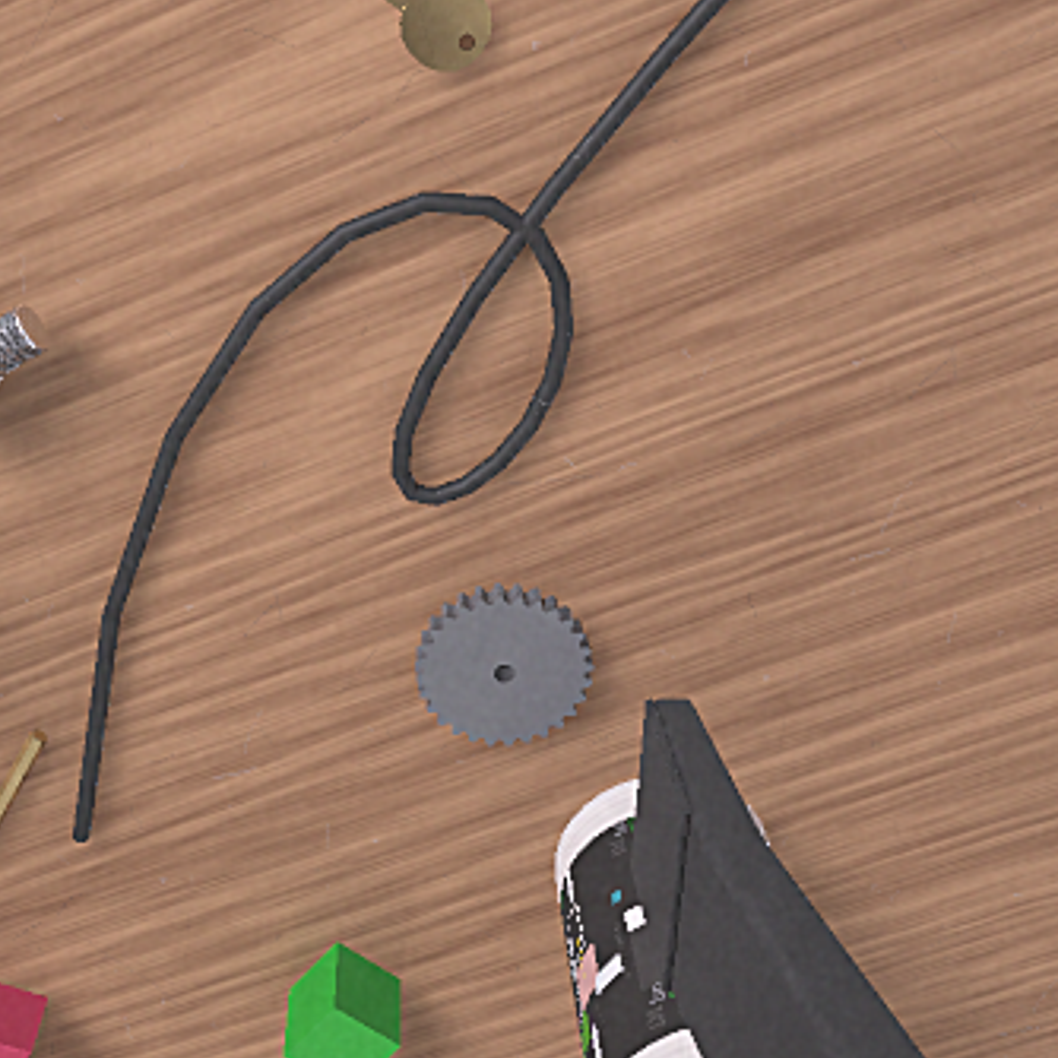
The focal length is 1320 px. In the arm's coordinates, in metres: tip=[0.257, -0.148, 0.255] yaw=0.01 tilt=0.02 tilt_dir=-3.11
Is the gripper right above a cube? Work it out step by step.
Cube: at (343, 1018)
Going straight down, the gripper lands at: (331, 238)
Offset right in the picture: about 0.001 m
Offset up in the picture: about -0.243 m
Picture right, in the arm's axes = (cos(yaw), sin(yaw)) = (cos(0.01), sin(0.01)) = (1.000, 0.010)
Picture up, in the arm's axes = (-sin(yaw), cos(yaw)) = (-0.010, 1.000)
Move = offset right * picture right + offset up * picture up = 0.001 * (1.000, 0.010) + (-0.243) * (-0.010, 1.000) = (0.003, -0.243) m
Target = tip + move = (0.257, -0.148) + (0.003, -0.243) = (0.260, -0.391) m
Distance to move = sqrt(0.003^2 + (-0.243)^2) = 0.243 m
Lined up (within 0.02 m)? 0.243 >= 0.02, so no
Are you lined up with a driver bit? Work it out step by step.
Driver bit: at (7, 793)
Going straight down, the gripper lands at: (331, 238)
Offset right in the picture: about -0.101 m
Offset up in the picture: about -0.175 m
Picture right, in the arm's axes = (cos(yaw), sin(yaw)) = (cos(0.01), sin(0.01)) = (1.000, 0.010)
Picture up, in the arm's axes = (-sin(yaw), cos(yaw)) = (-0.010, 1.000)
Move = offset right * picture right + offset up * picture up = -0.101 * (1.000, 0.010) + (-0.175) * (-0.010, 1.000) = (-0.099, -0.176) m
Target = tip + move = (0.257, -0.148) + (-0.099, -0.176) = (0.158, -0.324) m
Distance to move = sqrt((-0.099)^2 + (-0.176)^2) = 0.202 m
Lined up (within 0.02 m)? 0.202 >= 0.02, so no
